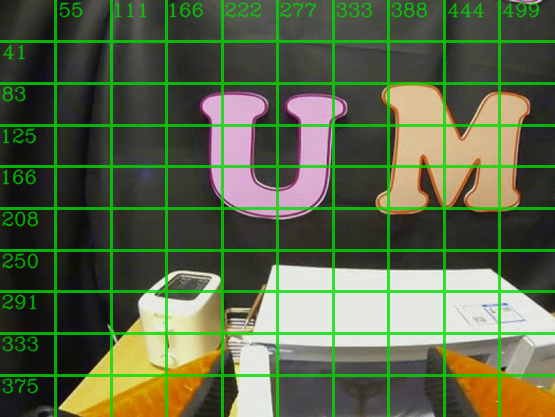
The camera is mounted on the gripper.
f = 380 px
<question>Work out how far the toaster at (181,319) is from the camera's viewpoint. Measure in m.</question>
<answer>Depth: 0.572m.</answer>
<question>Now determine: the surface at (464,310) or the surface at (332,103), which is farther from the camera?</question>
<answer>The surface at (332,103) lies farther out.</answer>
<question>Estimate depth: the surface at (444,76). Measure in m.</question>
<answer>0.664m, roughly.</answer>
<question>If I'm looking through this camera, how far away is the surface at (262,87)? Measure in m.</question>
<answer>It's about 0.707m away.</answer>
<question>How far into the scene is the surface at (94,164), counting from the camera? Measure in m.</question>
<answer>Somewhere near 0.763m.</answer>
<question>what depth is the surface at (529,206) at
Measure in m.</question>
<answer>Its depth is about 0.681m.</answer>
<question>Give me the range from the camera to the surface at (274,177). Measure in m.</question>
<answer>I'd say 0.742m.</answer>
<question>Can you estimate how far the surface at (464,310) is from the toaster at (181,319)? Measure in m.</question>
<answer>roughly 0.430m</answer>
